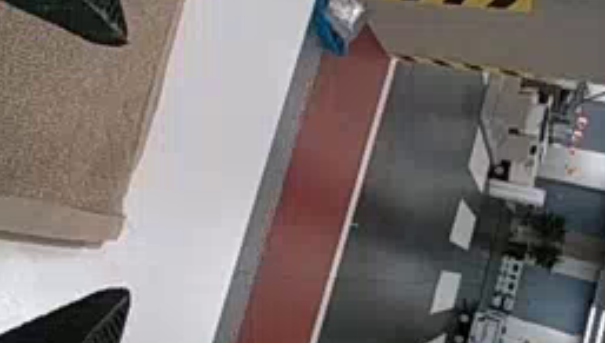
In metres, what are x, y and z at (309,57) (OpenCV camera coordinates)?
(0.032, -0.480, 2.144)

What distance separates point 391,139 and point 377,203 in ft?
1.451

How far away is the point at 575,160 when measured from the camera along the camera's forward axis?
1328.5 cm

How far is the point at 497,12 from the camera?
2043mm

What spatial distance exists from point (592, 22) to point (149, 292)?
81.70 inches

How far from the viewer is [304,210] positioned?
2.485 metres

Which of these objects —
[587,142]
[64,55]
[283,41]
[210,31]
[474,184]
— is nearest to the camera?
[64,55]

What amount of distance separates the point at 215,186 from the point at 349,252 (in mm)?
2862

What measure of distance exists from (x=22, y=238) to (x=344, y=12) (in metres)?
1.951

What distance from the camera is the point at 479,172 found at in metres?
7.227

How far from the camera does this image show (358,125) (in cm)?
286.5

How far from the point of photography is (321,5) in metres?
2.011

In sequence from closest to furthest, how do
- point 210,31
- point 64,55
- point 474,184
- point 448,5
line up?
1. point 64,55
2. point 210,31
3. point 448,5
4. point 474,184

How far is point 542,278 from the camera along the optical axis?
1352.0 centimetres

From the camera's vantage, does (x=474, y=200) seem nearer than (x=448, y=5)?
No

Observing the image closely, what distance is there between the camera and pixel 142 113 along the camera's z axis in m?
0.303

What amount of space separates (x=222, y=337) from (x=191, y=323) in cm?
176.3

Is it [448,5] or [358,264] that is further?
[358,264]

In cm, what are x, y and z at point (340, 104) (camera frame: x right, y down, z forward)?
(19.2, -33.7, 256.0)

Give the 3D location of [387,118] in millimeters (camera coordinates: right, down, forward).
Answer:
(546, -339, 3250)

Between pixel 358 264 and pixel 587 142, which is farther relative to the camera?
pixel 587 142

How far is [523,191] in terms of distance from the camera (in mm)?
8337

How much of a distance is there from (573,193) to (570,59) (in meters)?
12.605
